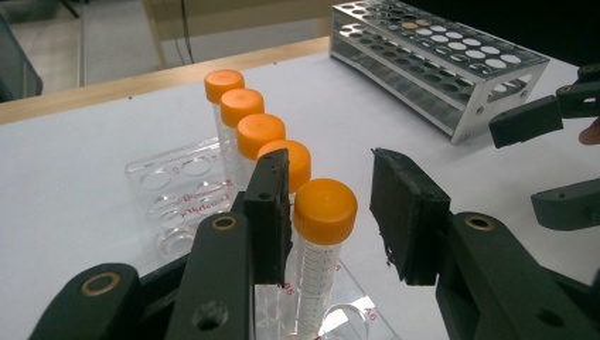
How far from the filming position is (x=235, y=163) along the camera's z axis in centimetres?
16.9

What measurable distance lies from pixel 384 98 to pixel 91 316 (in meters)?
0.378

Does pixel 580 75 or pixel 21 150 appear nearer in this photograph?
pixel 580 75

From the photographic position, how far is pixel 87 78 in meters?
1.877

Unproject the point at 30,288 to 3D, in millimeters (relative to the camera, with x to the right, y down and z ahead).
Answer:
(-177, 77, 200)

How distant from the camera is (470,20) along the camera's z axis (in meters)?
1.134

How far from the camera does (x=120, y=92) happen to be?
424mm

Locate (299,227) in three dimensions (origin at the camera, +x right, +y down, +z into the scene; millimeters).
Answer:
(0, 18, 100)

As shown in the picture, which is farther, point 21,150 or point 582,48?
point 582,48

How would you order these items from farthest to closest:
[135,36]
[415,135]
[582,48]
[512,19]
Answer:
[135,36] > [512,19] > [582,48] > [415,135]

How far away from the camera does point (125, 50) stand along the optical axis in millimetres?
2211

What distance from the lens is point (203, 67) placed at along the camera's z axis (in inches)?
19.05

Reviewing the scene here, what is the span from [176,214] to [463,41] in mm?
334

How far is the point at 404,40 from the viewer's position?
0.334 m

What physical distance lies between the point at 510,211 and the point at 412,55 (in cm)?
20.9

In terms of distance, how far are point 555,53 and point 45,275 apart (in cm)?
123.4

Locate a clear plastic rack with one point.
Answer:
[174,191]

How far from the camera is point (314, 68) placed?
442mm
